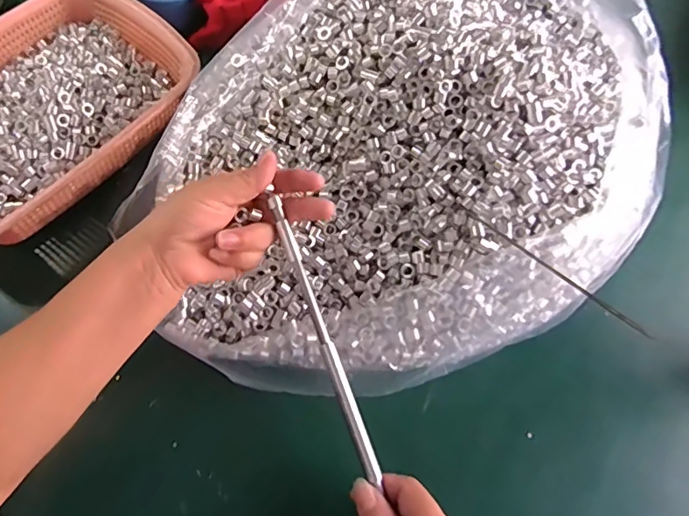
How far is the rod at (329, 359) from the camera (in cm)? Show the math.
Endpoints: (272, 195), (380, 492)
True size ≈ 23.3 cm
Size in the image = √((380 − 272)² + (492 − 195)²) = 316 px
Focal length ≈ 520 px
Depth = focal length × true size ÷ size in the image = 520 × 23.3 ÷ 316 = 38.3 cm
